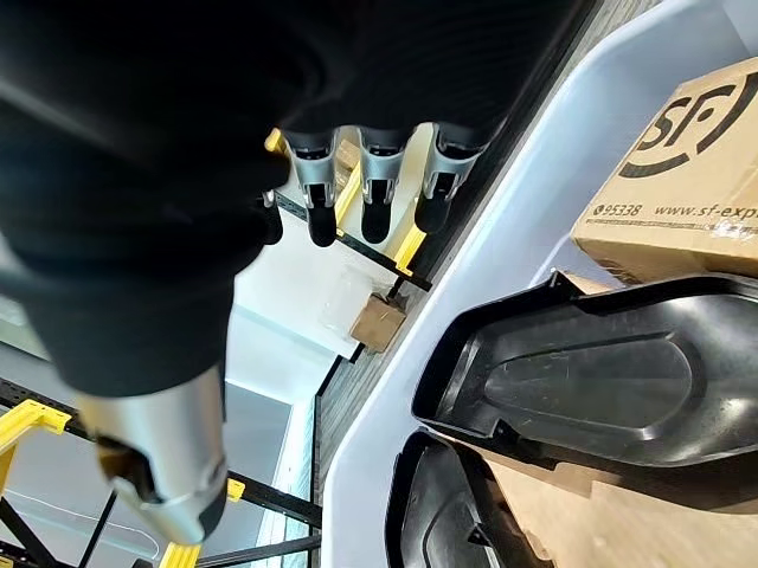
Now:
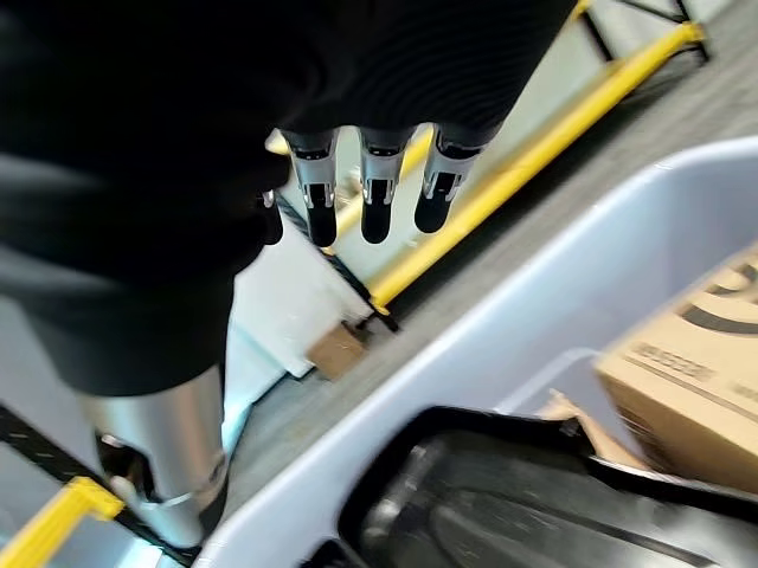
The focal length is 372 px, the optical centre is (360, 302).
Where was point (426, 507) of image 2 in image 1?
[477, 386]
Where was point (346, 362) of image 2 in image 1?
[388, 330]
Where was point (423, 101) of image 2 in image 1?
on the gripper
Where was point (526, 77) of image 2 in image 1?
on the gripper
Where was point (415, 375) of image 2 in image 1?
[441, 295]
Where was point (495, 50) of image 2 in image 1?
on the gripper
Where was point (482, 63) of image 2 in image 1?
on the gripper
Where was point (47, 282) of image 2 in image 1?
on the gripper
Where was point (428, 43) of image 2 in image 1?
on the gripper
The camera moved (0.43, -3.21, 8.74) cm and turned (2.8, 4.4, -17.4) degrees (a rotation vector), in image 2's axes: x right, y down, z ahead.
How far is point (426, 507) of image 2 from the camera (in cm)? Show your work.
Match in image 1: (477, 386)
Lens distortion: small
Corrected for the turn = (477, 386) rotated by (-2.8, -4.4, 17.4) degrees = (415, 430)
Parallax in y = 430 − 507 = -77 px
Pixels from centre = 430 − 302 = 128 px
Depth = (focal length × move down − pixels from centre × move ahead) ÷ parallax = (372 × (-3.21) − 128 × 8.74) ÷ (-77) = (-1194.12 − 1118.72) ÷ (-77) = -2312.84 ÷ (-77) = 30.0 cm
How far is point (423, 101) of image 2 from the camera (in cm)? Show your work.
Match in image 1: it moves with the camera, so can't triangulate
Depth by eye ≈ 7.7 cm
